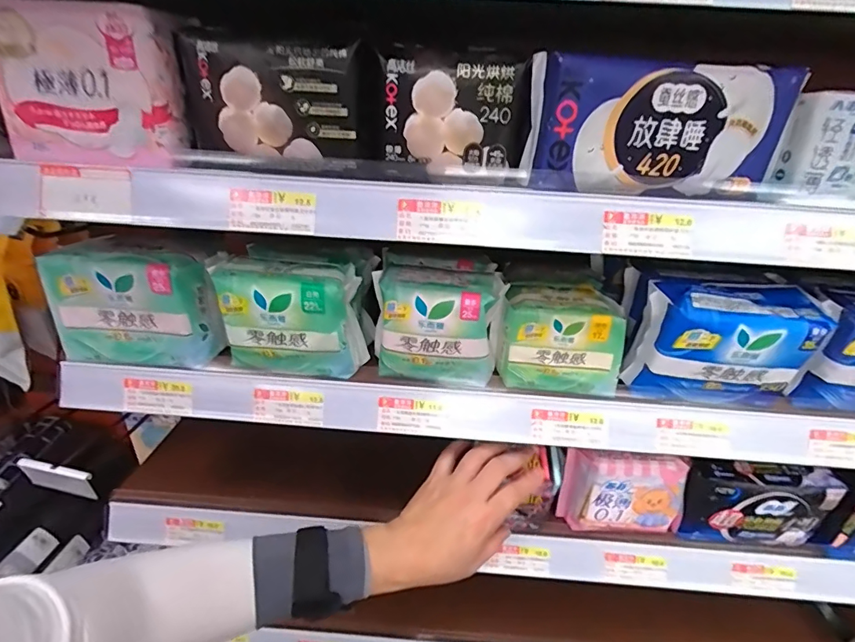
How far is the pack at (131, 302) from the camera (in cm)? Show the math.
Endpoints: (47, 301), (218, 301)
Real size ≈ 16.1 cm
Size in the image = 218 − 47 = 171 px
Focal length ≈ 460 px
Distance = focal length × real size ÷ size in the image = 460 × 16.1 ÷ 171 = 43.3 cm
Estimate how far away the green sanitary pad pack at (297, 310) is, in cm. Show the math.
Endpoints: (219, 308), (365, 309)
Real size ≈ 13.3 cm
Size in the image = √((365 − 219)² + (309 − 308)²) = 146 px
Distance = focal length × real size ÷ size in the image = 460 × 13.3 ÷ 146 = 41.9 cm
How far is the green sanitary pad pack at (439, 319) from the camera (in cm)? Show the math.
Endpoints: (376, 324), (498, 324)
Real size ≈ 10.9 cm
Size in the image = 498 − 376 = 122 px
Distance = focal length × real size ÷ size in the image = 460 × 10.9 ÷ 122 = 41.1 cm
